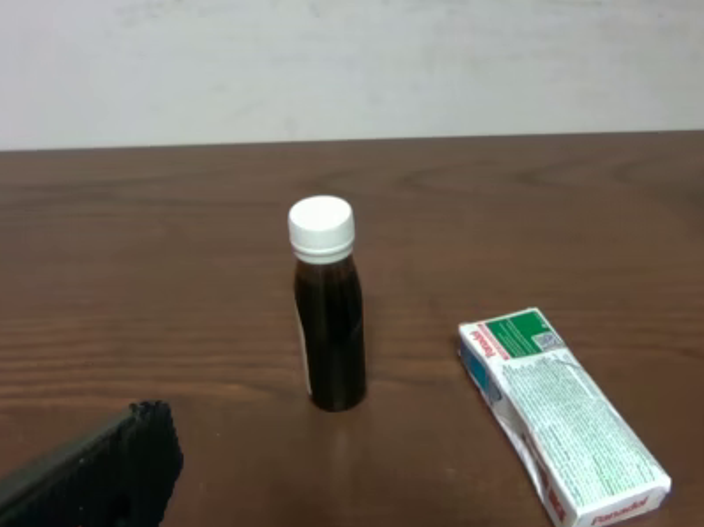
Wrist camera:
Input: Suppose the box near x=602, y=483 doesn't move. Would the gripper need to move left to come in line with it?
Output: Nope.
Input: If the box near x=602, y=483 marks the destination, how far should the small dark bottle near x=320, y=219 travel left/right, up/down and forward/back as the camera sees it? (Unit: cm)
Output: 12.2 centimeters to the right, 11.2 centimeters down and 1.8 centimeters back.
